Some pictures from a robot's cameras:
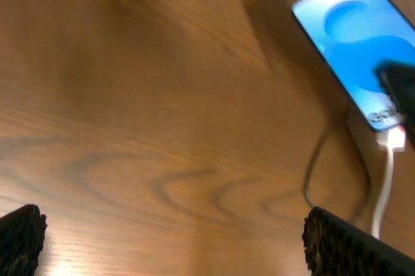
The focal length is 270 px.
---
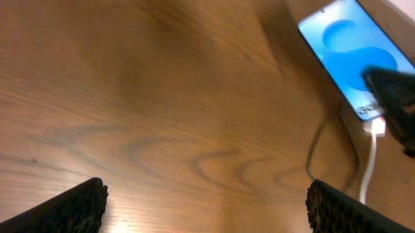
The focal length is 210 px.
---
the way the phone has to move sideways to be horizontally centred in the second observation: left.
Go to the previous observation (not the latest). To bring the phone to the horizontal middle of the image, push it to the left.
